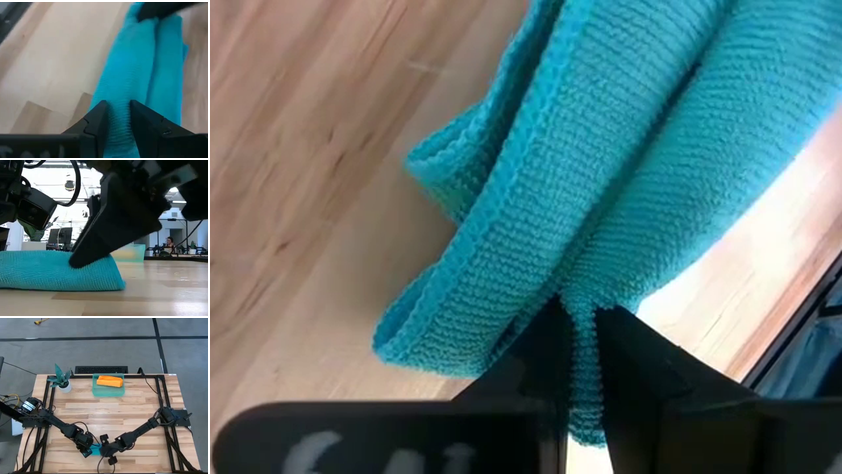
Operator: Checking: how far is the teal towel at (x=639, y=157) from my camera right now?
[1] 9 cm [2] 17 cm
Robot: [1]
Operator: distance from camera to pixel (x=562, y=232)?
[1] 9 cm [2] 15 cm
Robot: [1]
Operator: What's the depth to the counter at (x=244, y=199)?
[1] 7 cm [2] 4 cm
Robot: [1]
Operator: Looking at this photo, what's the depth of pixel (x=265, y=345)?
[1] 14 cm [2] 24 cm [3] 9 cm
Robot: [3]
